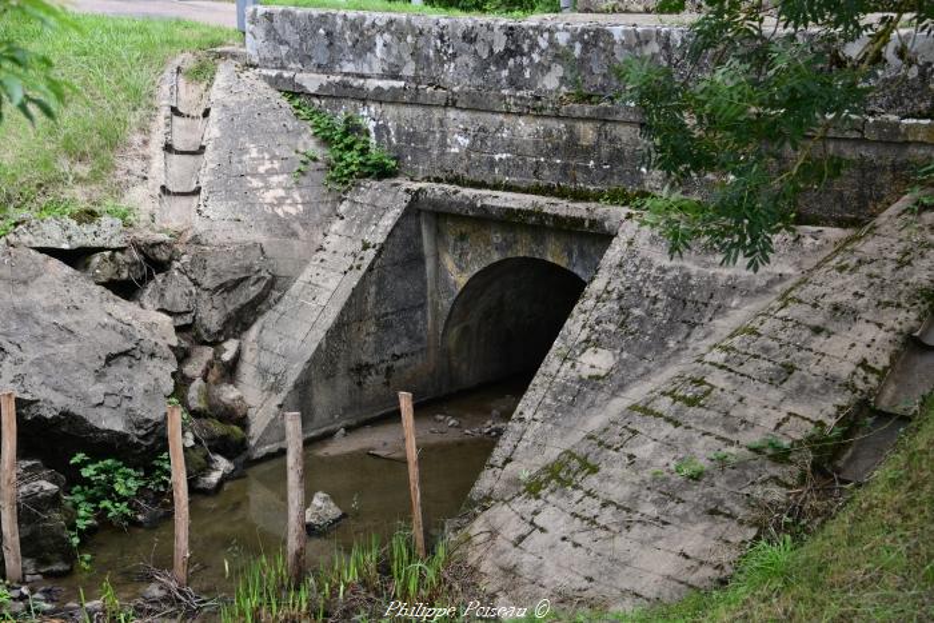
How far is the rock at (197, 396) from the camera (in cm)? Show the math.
Endpoints: (196, 377), (199, 414)
Physical size ≈ 36.8 cm
Size in the image = √((199 - 196)² + (414 - 377)²) = 37 px
Focal length ≈ 1120 px
Distance from the camera = focal length × physical size / size in the image = 1120 × 36.8 / 37 = 1113.9 cm
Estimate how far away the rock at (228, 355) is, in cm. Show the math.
Endpoints: (228, 339), (228, 369)
Physical size ≈ 32.0 cm
Size in the image = 369 - 339 = 30 px
Distance from the camera = focal length × physical size / size in the image = 1120 × 32.0 / 30 = 1194.7 cm
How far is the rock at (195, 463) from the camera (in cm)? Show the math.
Endpoints: (196, 445), (196, 476)
Physical size ≈ 29.6 cm
Size in the image = 476 - 445 = 31 px
Distance from the camera = focal length × physical size / size in the image = 1120 × 29.6 / 31 = 1069.4 cm
